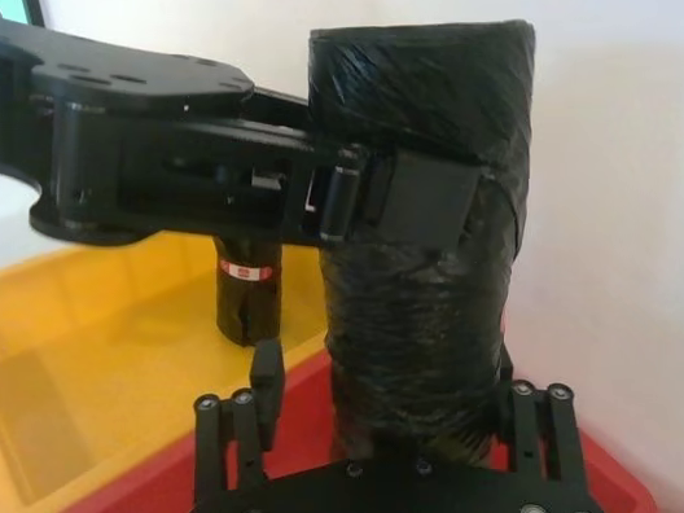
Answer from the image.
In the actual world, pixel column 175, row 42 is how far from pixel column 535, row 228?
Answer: 36.0 cm
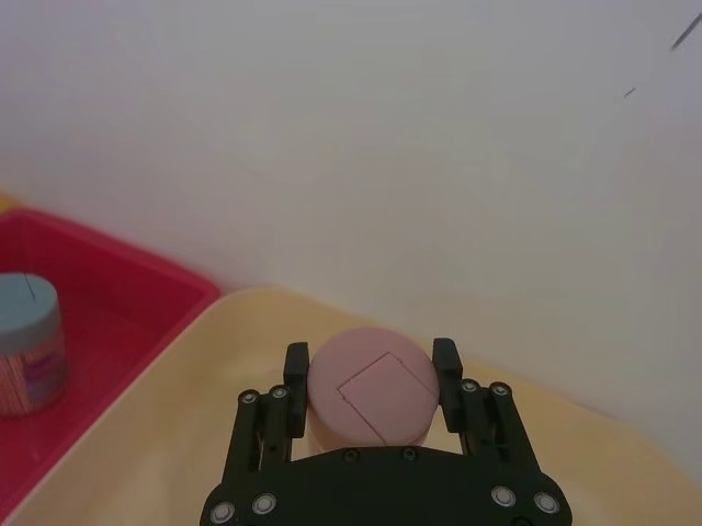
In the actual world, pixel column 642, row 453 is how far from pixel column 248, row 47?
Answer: 39.5 cm
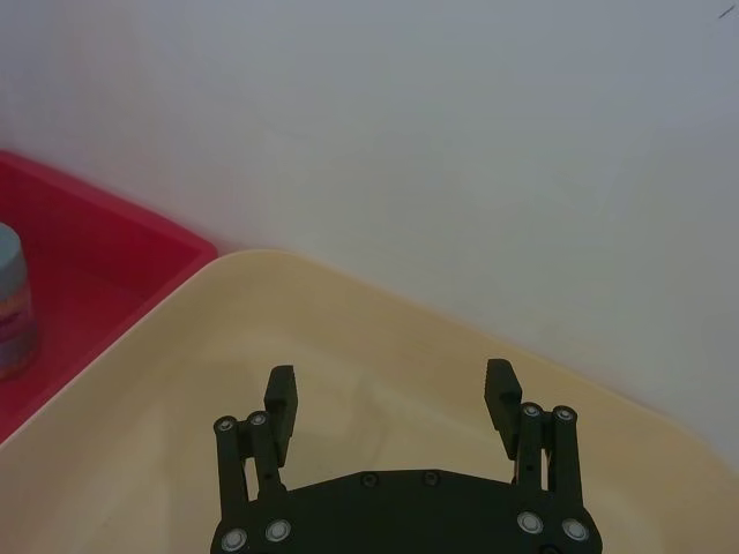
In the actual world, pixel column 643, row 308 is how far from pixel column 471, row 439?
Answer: 13.6 cm
